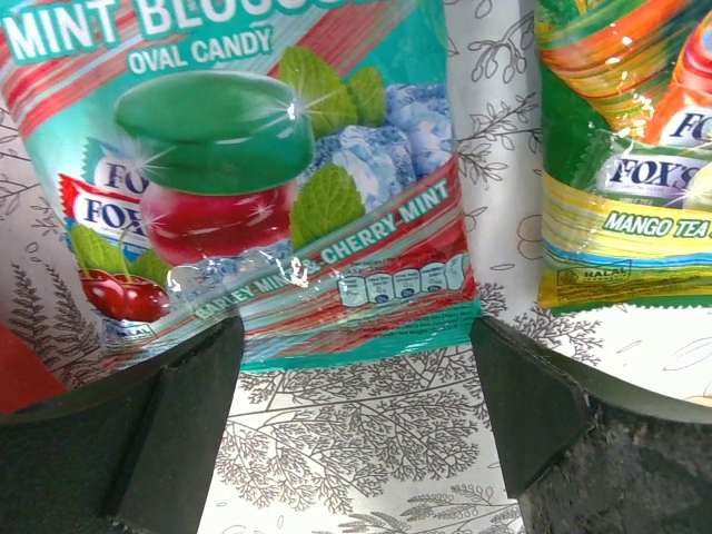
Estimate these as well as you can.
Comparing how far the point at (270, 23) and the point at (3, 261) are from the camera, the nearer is the point at (270, 23).
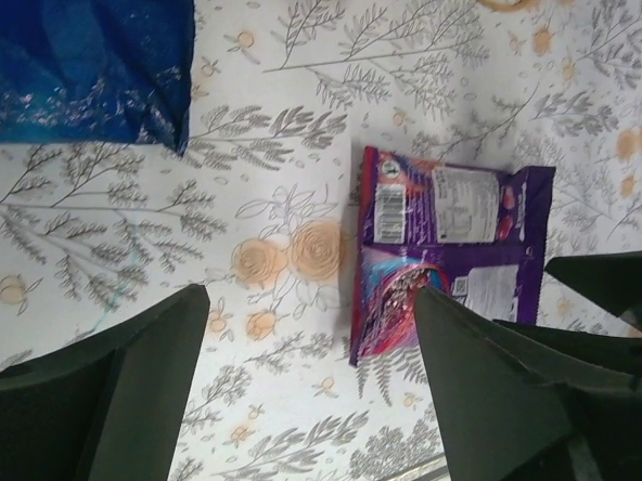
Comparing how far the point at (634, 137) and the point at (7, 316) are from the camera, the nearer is the point at (7, 316).
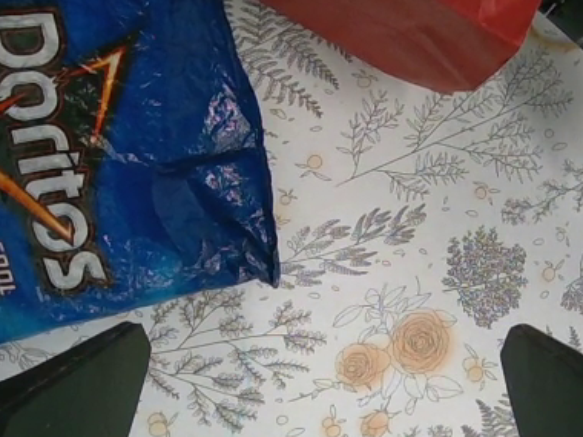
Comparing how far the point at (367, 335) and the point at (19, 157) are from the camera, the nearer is the point at (19, 157).
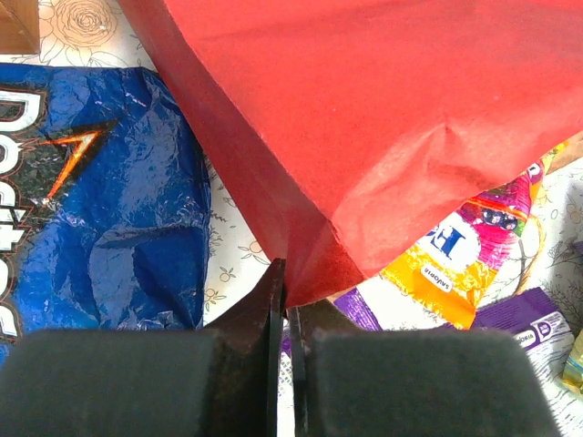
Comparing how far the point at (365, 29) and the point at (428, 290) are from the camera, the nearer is the point at (365, 29).
